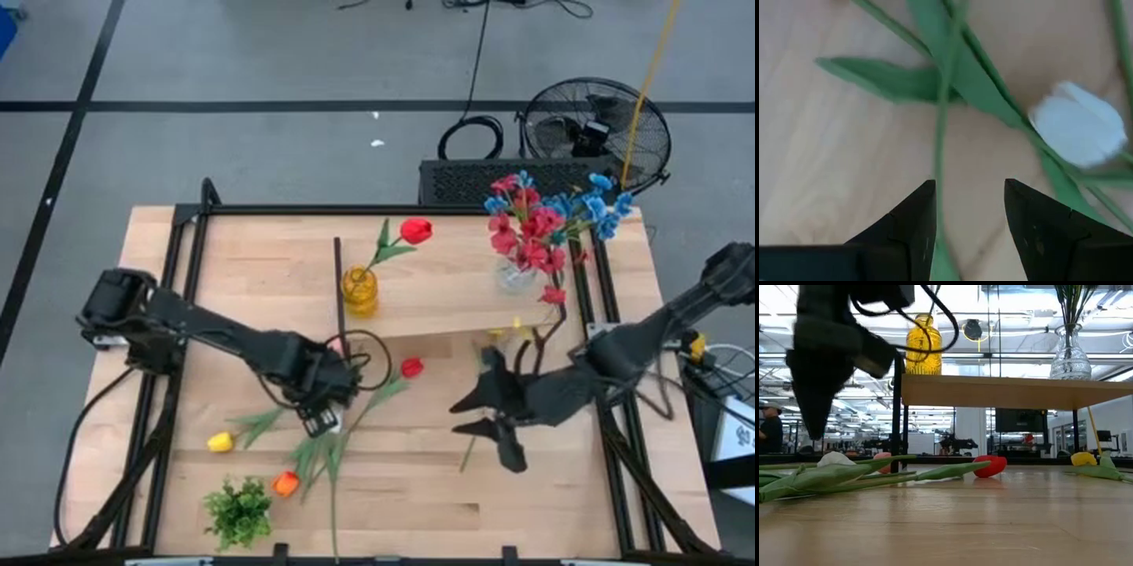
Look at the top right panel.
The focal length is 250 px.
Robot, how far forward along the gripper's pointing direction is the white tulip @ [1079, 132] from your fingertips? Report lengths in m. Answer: 0.017 metres
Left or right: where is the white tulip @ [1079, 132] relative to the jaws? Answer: right
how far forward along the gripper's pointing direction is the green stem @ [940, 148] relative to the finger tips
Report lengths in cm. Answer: 4.3 centimetres
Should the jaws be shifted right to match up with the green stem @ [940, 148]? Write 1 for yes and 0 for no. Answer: 0
